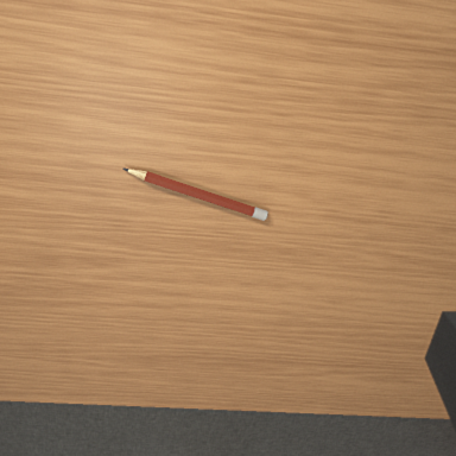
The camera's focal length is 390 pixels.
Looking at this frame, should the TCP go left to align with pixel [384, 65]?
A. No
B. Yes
A.
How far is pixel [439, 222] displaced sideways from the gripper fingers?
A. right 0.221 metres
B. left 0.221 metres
A.
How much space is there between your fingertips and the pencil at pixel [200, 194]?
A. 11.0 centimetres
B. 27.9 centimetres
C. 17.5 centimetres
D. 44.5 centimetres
B.
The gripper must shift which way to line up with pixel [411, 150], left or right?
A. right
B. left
A.
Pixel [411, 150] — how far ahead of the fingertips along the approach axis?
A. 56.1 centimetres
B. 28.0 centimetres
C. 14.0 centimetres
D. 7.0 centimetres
B.
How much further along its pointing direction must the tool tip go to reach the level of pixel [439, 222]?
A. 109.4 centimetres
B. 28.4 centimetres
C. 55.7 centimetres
B.
